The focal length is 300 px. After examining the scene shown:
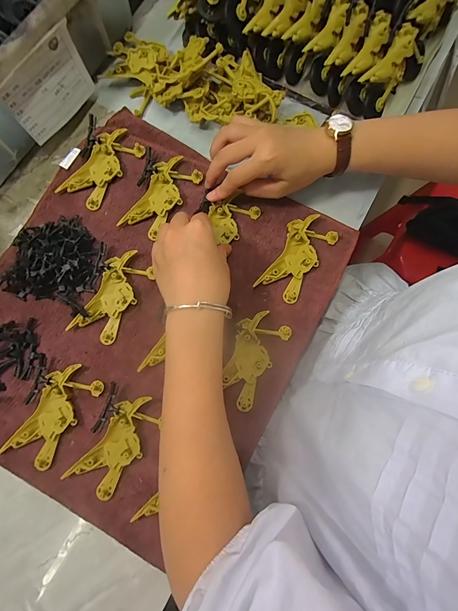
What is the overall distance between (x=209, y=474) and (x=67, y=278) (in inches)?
9.42

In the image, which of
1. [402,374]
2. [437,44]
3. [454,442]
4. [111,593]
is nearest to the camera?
[454,442]

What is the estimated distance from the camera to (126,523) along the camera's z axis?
11.14 inches

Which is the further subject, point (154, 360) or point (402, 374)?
point (154, 360)

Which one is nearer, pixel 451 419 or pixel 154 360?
pixel 451 419

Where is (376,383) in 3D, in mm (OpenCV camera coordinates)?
(104, 55, 209)

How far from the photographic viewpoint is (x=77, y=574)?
10.99 inches

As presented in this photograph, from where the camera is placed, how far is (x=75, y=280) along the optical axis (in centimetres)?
31.9

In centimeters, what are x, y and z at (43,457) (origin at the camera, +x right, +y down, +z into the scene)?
(-18.1, 14.8, 28.8)

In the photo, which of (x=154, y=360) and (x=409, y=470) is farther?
(x=154, y=360)

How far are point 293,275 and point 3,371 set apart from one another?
0.320m

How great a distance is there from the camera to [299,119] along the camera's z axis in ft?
1.181

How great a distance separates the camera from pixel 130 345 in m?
0.316

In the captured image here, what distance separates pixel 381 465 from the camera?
0.173 metres

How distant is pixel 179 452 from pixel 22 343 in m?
0.212

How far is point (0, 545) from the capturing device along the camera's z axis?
11.30 inches

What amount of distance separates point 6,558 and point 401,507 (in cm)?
35.8

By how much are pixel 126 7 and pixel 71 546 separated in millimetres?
612

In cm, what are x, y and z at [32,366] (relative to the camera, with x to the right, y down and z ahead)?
(-20.3, 6.3, 30.7)

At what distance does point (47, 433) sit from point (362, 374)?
296mm

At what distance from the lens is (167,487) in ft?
0.718

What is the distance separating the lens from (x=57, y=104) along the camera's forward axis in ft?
1.104

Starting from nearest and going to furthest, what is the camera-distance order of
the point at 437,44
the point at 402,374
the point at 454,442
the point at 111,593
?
the point at 454,442 < the point at 402,374 < the point at 111,593 < the point at 437,44
